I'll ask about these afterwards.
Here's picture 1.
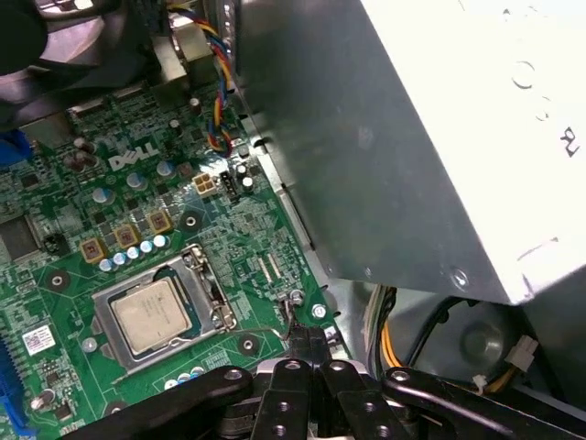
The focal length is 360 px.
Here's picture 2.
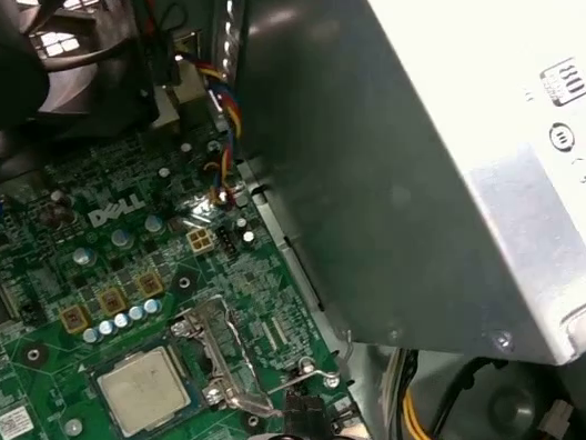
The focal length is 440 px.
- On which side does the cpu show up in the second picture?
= left
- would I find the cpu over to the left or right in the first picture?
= left
